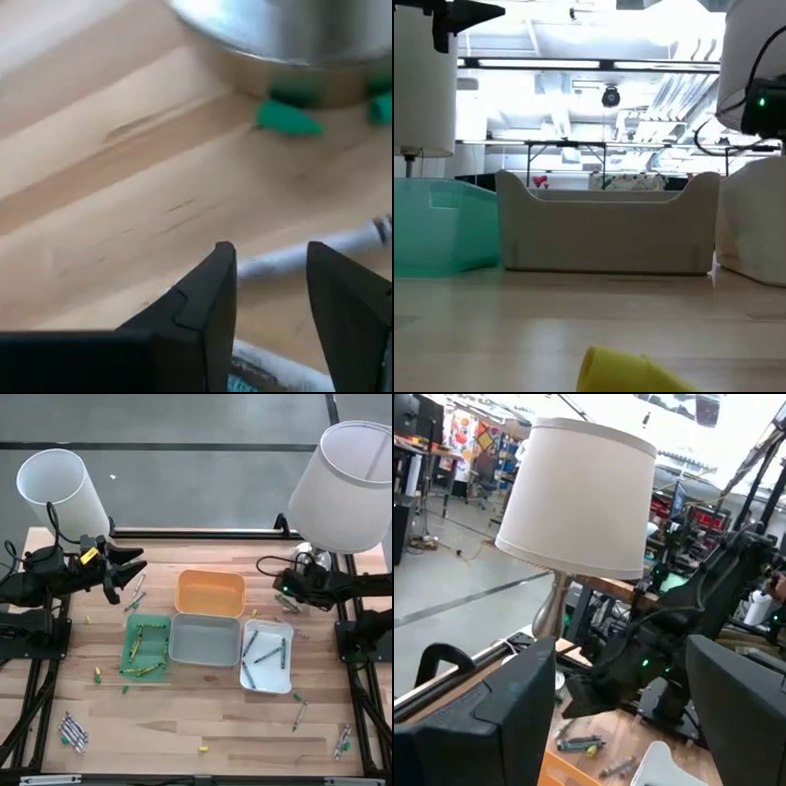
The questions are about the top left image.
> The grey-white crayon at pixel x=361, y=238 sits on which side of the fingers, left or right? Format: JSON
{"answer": "right"}
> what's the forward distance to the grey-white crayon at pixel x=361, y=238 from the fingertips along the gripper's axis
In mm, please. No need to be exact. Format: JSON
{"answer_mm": 15}
